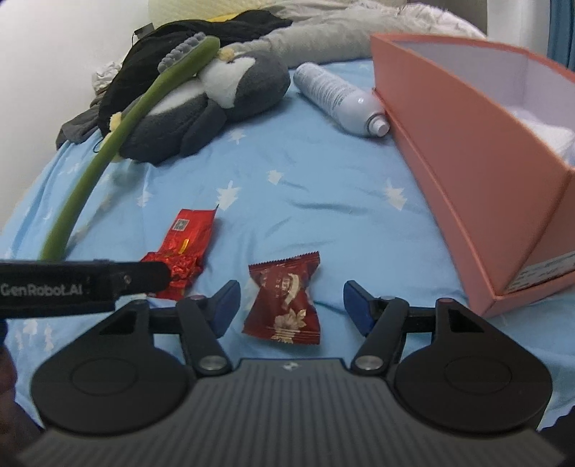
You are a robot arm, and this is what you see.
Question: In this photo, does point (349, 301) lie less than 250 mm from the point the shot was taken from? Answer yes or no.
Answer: yes

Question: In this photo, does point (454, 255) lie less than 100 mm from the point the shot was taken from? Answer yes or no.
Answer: no

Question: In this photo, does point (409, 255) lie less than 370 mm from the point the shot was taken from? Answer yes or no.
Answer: yes

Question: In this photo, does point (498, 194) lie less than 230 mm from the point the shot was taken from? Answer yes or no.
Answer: yes

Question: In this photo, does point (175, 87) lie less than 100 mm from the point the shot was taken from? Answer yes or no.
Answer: no

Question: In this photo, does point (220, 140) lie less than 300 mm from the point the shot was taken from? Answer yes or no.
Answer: no

